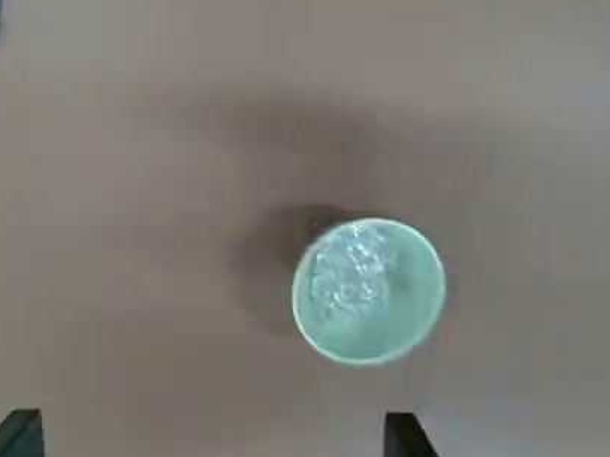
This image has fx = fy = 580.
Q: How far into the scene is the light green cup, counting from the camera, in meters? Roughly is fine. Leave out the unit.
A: 0.49
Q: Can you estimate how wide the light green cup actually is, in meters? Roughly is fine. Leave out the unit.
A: 0.12
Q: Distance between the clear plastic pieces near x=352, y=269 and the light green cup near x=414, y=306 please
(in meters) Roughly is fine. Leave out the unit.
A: 0.06
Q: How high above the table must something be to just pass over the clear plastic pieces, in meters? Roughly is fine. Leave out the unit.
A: 0.02
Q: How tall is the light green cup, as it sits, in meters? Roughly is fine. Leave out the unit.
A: 0.03
